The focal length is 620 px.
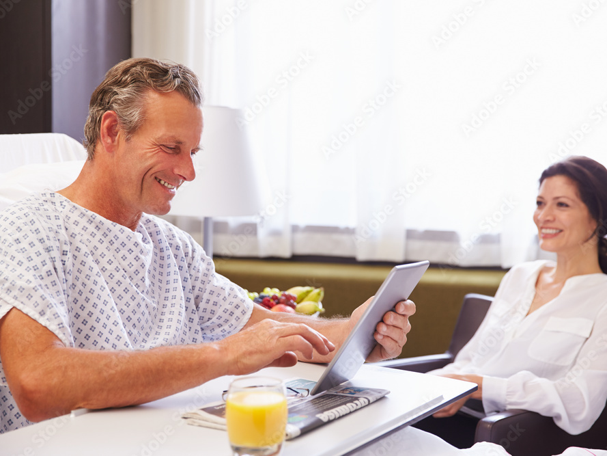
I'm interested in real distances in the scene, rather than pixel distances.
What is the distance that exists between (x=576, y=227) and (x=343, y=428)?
56.9 inches

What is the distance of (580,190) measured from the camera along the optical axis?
2.13 metres

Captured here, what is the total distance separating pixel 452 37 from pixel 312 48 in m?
0.68

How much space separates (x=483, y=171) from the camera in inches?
115

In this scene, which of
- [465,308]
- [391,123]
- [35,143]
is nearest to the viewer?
[35,143]

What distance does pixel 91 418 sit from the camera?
40.6 inches

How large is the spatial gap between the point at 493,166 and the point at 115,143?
1.99 metres

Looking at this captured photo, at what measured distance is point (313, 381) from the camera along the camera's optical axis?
125 cm

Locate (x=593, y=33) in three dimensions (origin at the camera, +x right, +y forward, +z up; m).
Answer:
(1.30, 2.77, 0.87)

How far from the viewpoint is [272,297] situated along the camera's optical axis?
6.65ft

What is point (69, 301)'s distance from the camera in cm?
126

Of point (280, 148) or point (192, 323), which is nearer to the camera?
point (192, 323)

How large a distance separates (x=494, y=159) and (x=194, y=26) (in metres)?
1.65

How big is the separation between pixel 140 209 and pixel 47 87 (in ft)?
4.73

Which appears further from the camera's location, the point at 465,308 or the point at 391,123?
the point at 391,123

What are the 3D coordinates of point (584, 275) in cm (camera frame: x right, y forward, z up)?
(96, 212, -16)

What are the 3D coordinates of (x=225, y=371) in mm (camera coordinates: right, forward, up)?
(-141, 1132, -259)

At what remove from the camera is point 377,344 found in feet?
4.49

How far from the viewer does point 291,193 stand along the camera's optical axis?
124 inches

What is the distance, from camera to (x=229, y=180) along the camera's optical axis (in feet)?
7.21

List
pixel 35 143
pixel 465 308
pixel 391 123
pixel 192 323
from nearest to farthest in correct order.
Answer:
pixel 192 323
pixel 35 143
pixel 465 308
pixel 391 123

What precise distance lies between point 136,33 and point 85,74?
57cm
